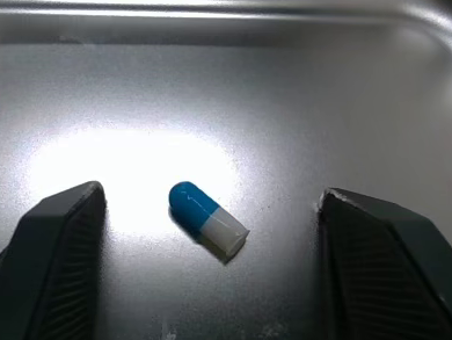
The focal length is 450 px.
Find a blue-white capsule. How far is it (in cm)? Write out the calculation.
Position in the image: (208, 217)
Edge pixels: (170, 190), (239, 247)
Span in pixels = √((239 - 170)² + (247 - 190)²) = 89 px
True span ≈ 2.0 cm
Distance from the camera = focal length × true span / span in pixels = 450 × 2.0 / 89 = 10.1 cm
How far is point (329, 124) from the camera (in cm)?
11.7
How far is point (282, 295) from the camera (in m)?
0.098
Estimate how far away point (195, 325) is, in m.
0.095
